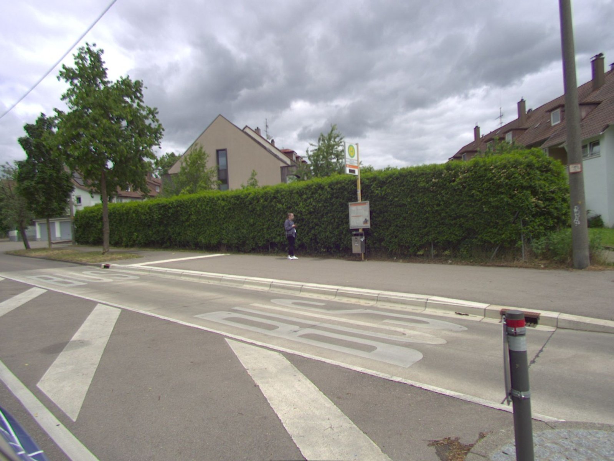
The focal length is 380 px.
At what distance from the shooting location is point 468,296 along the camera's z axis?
7.08 meters

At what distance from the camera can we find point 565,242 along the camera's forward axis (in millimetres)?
9617

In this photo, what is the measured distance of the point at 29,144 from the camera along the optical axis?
904 inches

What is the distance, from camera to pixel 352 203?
1320cm

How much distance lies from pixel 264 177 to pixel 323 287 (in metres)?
30.3

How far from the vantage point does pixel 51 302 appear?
7931mm

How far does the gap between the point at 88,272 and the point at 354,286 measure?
10955 mm

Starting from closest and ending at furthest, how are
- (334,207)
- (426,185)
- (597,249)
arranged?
(597,249) → (426,185) → (334,207)

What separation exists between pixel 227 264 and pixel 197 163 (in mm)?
17301

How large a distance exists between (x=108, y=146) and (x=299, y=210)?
1135cm

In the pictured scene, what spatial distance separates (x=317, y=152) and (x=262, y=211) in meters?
12.4

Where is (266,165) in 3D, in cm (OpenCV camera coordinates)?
(-394, -619, 3774)

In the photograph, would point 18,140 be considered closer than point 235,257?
No

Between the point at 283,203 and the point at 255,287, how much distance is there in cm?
659

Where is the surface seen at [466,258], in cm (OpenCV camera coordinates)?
(482, 81, 1154)

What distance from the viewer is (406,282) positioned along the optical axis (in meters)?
8.73

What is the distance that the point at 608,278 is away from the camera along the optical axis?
807cm

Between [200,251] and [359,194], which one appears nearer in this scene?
[359,194]

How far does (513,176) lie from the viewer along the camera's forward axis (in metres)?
10.4

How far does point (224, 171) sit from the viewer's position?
127ft

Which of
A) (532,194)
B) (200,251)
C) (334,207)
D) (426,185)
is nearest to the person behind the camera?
(532,194)

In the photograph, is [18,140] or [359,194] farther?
[18,140]

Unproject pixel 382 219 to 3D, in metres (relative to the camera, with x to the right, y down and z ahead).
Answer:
(2.57, -0.36, 12.97)
